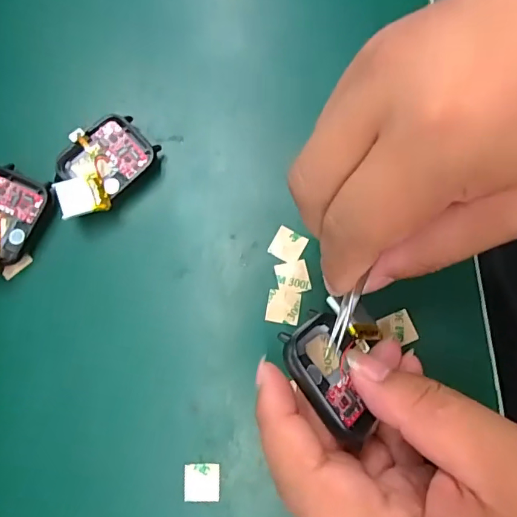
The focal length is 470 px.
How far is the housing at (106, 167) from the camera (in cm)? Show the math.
Opposite edges: (141, 134), (61, 218)
True span ≈ 5.7 cm
Span in pixels = sqrt((141 - 61)^2 + (218 - 134)^2) = 116 px
Distance from the camera = focal length * true span / span in pixels = 470 * 5.7 / 116 = 23.1 cm
